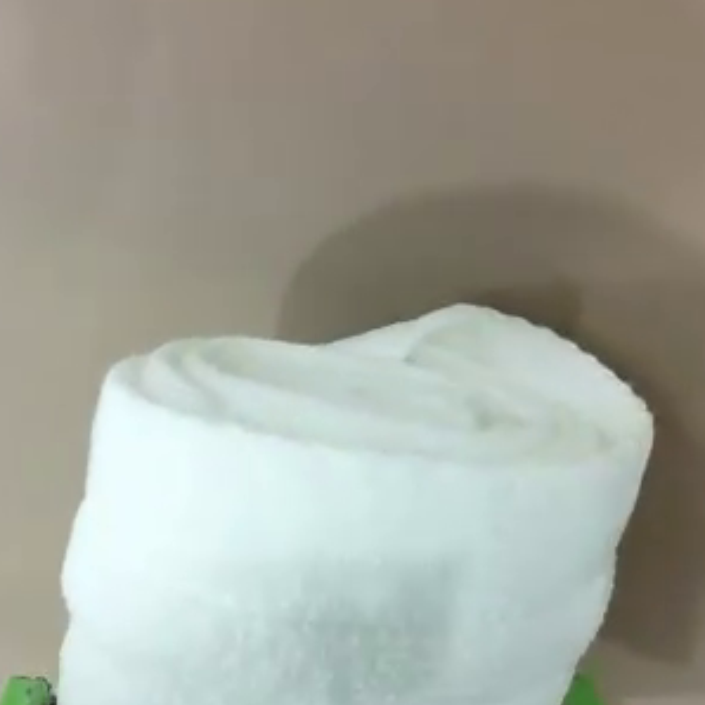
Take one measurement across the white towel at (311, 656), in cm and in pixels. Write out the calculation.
Actual size ≈ 7.1 cm
Edge pixels: (59, 665), (588, 647)
Size in pixels = √((588 − 59)² + (665 − 647)²) = 529 px
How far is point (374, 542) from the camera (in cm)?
9.2
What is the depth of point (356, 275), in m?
0.16
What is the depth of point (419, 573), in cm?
9.4
